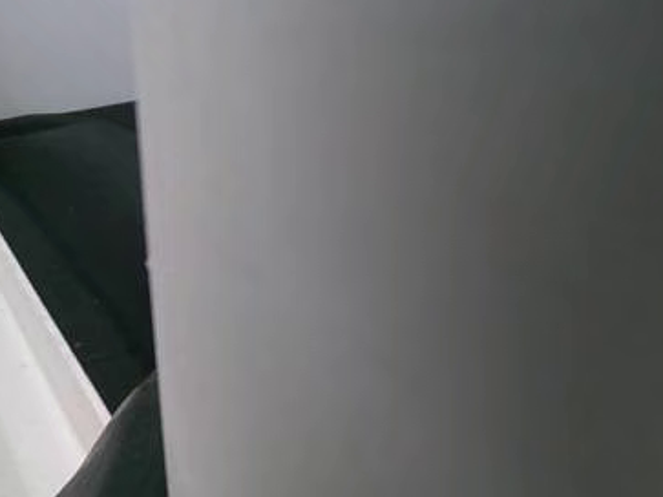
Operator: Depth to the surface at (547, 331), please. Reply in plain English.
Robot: Estimated at 4.7 centimeters.
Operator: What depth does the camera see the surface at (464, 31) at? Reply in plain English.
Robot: About 4.4 centimeters.
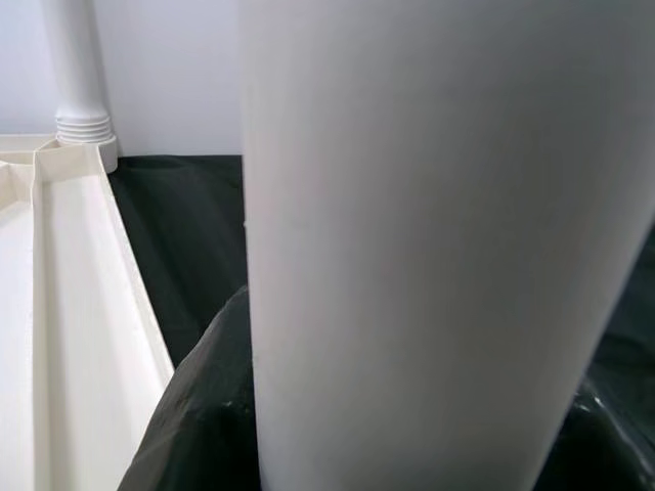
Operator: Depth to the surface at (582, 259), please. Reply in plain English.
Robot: Estimated at 5.0 centimeters.
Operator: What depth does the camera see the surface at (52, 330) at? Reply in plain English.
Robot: About 22.9 centimeters.
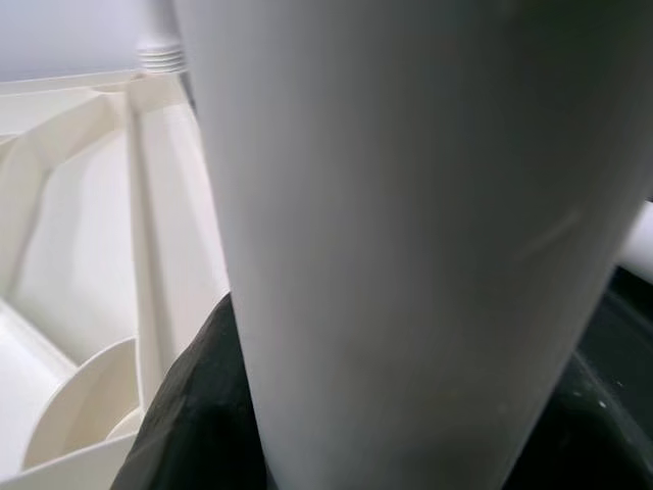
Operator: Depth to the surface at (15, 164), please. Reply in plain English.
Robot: Estimated at 26.7 centimeters.
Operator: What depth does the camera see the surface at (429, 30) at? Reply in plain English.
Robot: About 3.9 centimeters.
